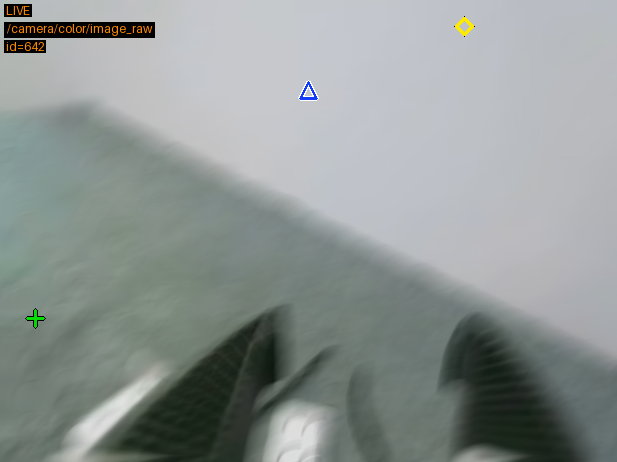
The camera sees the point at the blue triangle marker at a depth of 523 mm.
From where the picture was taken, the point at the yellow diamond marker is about 421 mm away.
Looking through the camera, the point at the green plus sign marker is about 337 mm away.
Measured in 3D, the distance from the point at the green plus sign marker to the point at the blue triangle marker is 348 mm.
